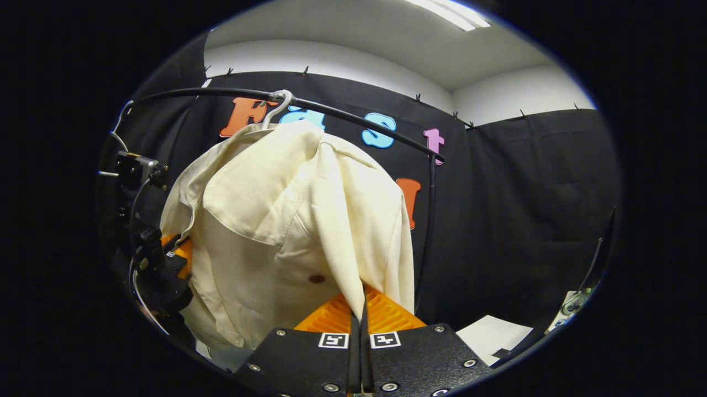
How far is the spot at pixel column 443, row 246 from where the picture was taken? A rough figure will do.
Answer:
1081 mm
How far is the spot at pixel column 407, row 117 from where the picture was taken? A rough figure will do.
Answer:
1011 mm
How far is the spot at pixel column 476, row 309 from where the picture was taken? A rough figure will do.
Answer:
847 mm
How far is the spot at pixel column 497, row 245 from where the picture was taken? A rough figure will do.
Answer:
908 mm
